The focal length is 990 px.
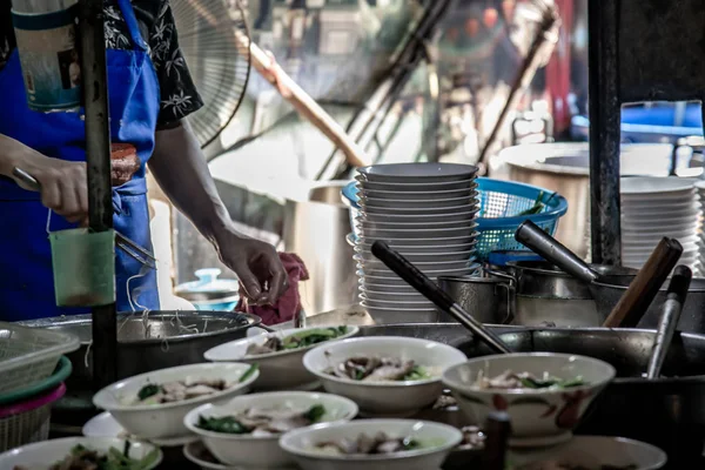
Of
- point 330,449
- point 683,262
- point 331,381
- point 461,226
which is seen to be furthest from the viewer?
point 683,262

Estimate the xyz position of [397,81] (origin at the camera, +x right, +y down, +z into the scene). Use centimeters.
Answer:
(29, -99, 639)

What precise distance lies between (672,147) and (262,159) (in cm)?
268

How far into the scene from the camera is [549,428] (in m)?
1.27

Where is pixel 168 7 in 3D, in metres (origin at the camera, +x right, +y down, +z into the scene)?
(-0.53, -0.66, 2.86)

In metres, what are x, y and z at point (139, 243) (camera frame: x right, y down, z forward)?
(-0.59, 0.02, 2.75)

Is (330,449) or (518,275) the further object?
(518,275)

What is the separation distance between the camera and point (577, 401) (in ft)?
4.09

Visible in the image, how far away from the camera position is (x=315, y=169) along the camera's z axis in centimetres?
629

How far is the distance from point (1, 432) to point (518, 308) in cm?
124

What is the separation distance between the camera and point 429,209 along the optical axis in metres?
2.63

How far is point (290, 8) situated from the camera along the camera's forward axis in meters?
6.04

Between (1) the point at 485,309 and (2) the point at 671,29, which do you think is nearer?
(1) the point at 485,309

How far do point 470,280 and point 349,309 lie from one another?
27.0 inches

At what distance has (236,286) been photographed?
14.7ft

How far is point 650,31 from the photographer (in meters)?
2.79

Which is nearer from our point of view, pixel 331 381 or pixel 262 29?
pixel 331 381

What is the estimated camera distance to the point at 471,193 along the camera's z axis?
2.67m

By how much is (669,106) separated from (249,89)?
10.8 ft

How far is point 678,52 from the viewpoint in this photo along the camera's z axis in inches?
109

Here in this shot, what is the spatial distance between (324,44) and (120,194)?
3694 mm

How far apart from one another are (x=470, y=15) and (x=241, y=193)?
191 centimetres

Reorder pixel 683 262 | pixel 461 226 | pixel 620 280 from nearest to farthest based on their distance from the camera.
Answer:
pixel 620 280
pixel 461 226
pixel 683 262
